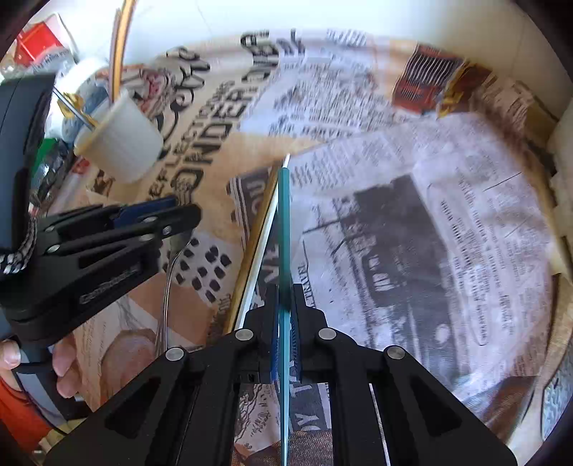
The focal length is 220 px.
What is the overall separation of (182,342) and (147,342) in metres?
0.043

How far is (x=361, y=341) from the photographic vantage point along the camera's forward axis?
0.122 m

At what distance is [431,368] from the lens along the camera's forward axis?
0.337 feet

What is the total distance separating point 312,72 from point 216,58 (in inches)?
6.41

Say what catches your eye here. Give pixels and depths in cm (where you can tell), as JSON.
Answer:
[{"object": "white straw", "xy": [265, 236], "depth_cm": 15.5}, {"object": "cup", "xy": [122, 143], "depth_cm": 17.4}, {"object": "fork", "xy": [168, 276], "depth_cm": 17.0}, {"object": "teal straw", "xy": [285, 222]}]

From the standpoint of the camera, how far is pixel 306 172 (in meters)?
0.171

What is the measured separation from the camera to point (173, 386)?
0.161 ft

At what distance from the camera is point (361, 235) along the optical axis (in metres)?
0.143

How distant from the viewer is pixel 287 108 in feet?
0.665

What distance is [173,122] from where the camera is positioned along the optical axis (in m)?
0.248

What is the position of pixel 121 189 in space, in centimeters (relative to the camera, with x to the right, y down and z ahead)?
(-20.8, -6.1, 23.0)

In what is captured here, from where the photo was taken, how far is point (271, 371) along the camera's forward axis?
6.7cm

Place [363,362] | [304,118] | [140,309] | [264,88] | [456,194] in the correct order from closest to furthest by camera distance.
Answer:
[363,362]
[456,194]
[140,309]
[304,118]
[264,88]

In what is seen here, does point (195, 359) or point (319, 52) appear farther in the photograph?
point (319, 52)

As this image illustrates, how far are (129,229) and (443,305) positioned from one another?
0.643 feet

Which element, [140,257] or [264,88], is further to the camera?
[264,88]

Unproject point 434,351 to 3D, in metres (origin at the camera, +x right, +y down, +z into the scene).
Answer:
(0.103, 0.076, 0.106)

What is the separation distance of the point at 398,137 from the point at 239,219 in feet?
0.513
